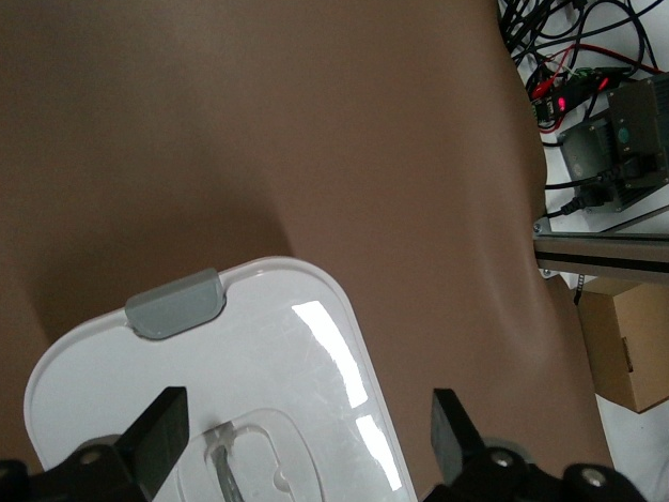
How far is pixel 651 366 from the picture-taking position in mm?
548

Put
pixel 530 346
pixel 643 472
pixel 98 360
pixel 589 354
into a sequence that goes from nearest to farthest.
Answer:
pixel 98 360 → pixel 530 346 → pixel 589 354 → pixel 643 472

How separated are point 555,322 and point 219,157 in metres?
0.481

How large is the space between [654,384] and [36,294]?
2.457ft

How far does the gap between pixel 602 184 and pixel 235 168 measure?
46.0 centimetres

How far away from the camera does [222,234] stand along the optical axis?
1.451ft

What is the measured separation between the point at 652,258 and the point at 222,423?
0.404 meters

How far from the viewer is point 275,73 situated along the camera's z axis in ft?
1.467

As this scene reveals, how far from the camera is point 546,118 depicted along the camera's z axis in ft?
1.779

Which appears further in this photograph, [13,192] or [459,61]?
[459,61]

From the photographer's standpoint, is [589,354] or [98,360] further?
[589,354]

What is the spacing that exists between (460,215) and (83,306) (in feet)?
1.416

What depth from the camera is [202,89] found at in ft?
1.407

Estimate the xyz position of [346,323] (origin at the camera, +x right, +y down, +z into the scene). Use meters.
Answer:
(0.010, 0.057, 0.324)

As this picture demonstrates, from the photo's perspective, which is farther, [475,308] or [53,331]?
[475,308]

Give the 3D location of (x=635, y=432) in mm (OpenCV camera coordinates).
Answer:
(461, 279, 626)

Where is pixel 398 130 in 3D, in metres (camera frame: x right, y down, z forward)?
(0.075, -0.142, 0.488)

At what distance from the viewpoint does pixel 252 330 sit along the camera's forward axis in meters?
0.302

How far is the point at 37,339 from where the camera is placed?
0.402 metres

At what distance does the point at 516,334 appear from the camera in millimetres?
546

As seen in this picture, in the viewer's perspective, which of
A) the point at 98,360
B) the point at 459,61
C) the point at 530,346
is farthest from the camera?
the point at 530,346

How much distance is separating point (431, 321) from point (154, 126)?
382 millimetres

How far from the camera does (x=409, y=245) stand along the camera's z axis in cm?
50.0
